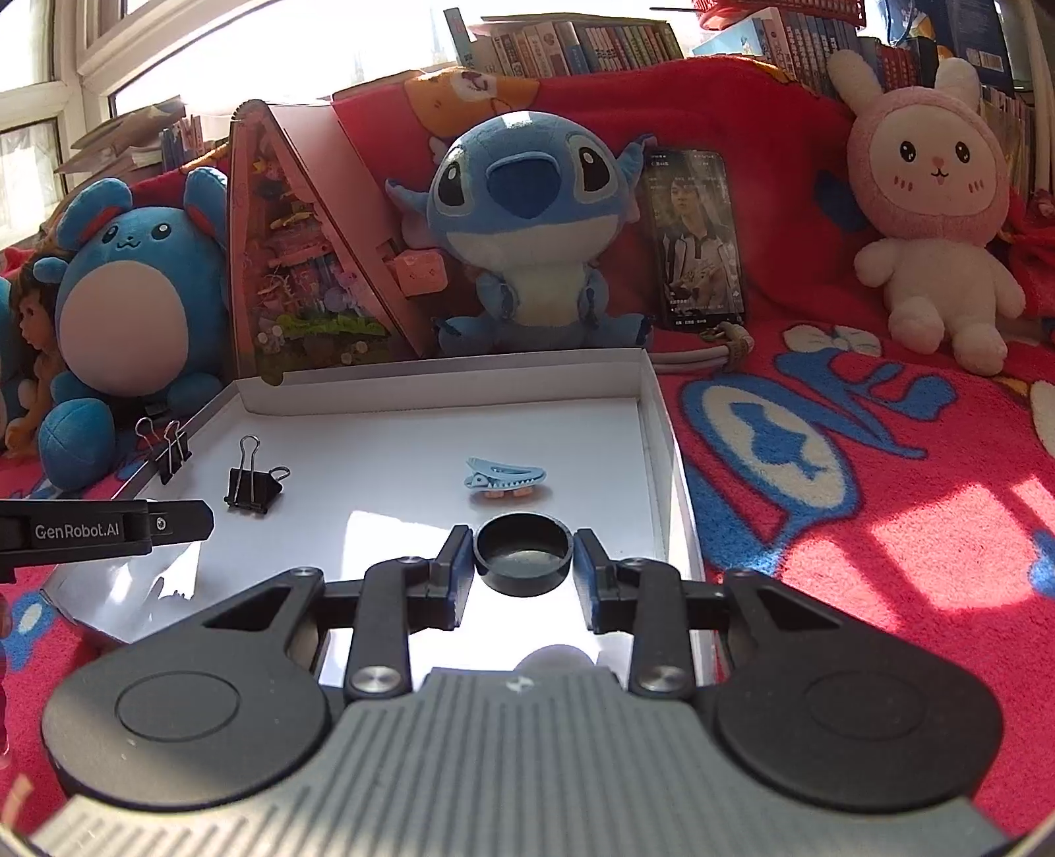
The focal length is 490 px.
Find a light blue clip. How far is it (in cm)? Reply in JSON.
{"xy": [488, 477], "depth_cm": 23.5}
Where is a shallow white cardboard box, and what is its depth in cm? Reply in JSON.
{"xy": [375, 444], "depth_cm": 28.7}
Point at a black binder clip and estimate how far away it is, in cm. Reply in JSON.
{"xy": [250, 489], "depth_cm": 24.2}
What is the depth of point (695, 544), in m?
0.153
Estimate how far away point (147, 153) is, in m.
0.365
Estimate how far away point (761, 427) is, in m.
0.253
